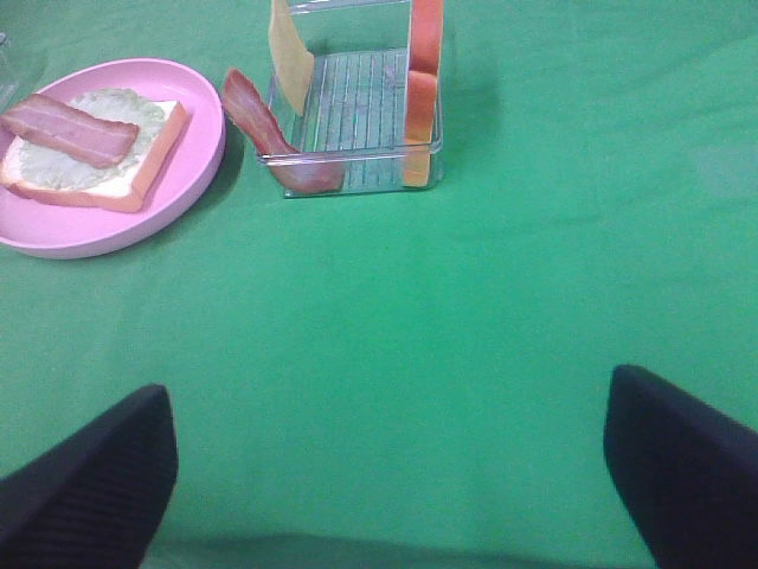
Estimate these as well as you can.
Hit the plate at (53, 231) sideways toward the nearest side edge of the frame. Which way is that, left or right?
left
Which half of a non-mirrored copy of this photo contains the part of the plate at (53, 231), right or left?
left
